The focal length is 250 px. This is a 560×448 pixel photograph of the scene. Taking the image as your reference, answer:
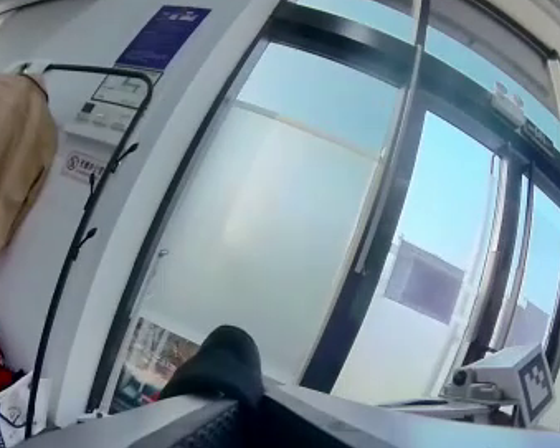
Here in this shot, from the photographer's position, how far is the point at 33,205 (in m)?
0.86

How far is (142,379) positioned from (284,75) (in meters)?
2.03

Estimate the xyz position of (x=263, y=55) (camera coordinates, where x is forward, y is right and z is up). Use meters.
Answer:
(1.510, -0.089, 1.105)

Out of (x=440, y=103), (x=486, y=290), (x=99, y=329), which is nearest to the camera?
(x=99, y=329)

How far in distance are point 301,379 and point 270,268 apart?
1.837 feet

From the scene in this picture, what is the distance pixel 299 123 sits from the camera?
1399 millimetres

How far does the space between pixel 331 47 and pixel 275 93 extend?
1.732 feet

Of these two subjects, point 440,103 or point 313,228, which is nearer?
point 313,228

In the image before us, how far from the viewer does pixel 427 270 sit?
1203 mm

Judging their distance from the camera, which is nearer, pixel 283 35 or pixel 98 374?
pixel 98 374

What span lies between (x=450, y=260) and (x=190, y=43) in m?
1.70

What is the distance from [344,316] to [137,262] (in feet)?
3.35

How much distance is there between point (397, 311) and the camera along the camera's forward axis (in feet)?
3.75

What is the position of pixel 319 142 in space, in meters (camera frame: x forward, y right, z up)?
(1.377, 0.220, 0.450)

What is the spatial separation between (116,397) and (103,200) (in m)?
1.15

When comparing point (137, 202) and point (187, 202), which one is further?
point (187, 202)

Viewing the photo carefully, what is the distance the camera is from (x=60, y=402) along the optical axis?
64.2 cm

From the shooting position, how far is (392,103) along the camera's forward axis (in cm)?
148.9

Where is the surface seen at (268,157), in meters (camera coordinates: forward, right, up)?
(1.335, -0.059, 0.356)

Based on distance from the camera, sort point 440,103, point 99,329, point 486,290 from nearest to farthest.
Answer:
point 99,329
point 486,290
point 440,103

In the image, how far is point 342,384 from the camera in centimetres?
104.7

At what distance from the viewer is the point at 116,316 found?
3.244ft

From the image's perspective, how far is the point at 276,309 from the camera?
116.0cm
